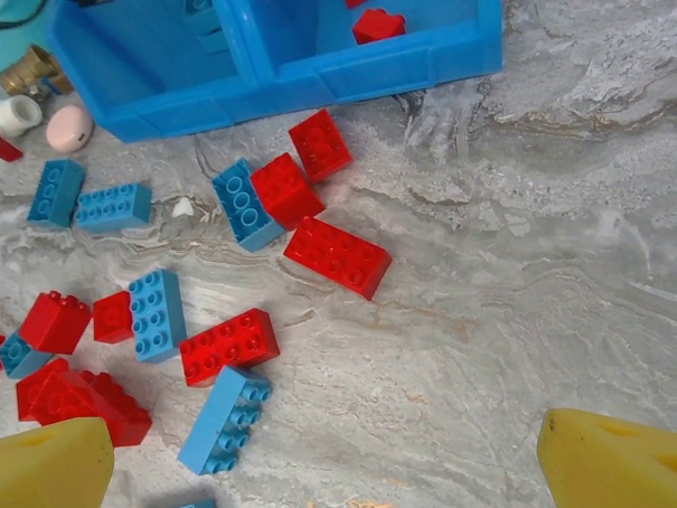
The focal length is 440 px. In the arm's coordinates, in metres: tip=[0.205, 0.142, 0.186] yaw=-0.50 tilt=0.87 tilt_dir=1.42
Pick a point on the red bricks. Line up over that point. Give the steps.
Red bricks: pixel (338, 256)
Going straight down, the gripper lands at: (444, 430)
Error right in the picture ≈ -0.050 m
Error up in the picture ≈ 0.105 m
Picture right, in the arm's axes = (cos(yaw), sin(yaw)) = (cos(-0.50), sin(-0.50)) = (0.878, -0.479)
Picture up, in the arm's axes = (-sin(yaw), cos(yaw)) = (0.479, 0.878)
Move = error right * picture right + error up * picture up = -0.050 * (0.878, -0.479) + 0.105 * (0.479, 0.878) = (0.006, 0.116) m
Goal = tip + move = (0.205, 0.142) + (0.006, 0.116) = (0.211, 0.258) m
Length of the move = sqrt(0.006^2 + 0.116^2) = 0.116 m
Lined up already (within 0.02 m)? 0.116 >= 0.02, so no
